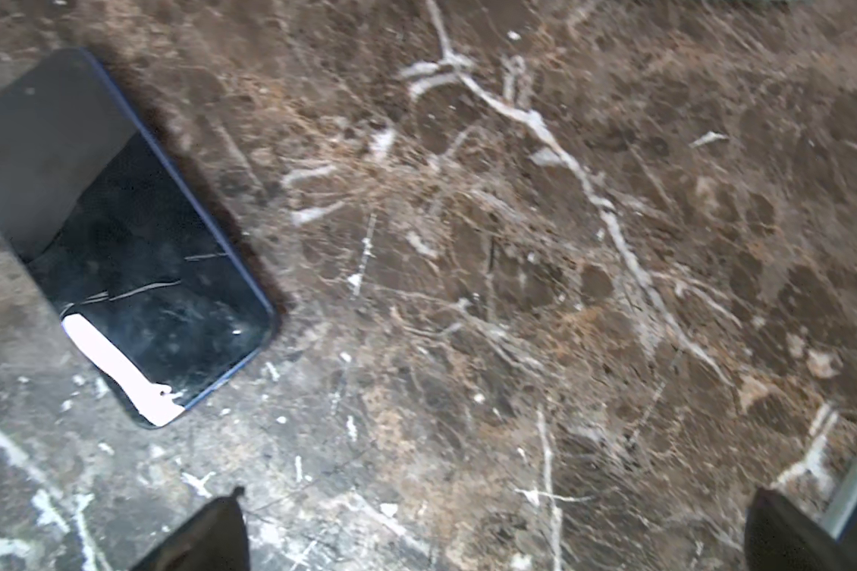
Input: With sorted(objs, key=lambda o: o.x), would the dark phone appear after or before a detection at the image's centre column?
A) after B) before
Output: B
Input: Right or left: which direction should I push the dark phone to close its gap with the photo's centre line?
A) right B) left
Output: A
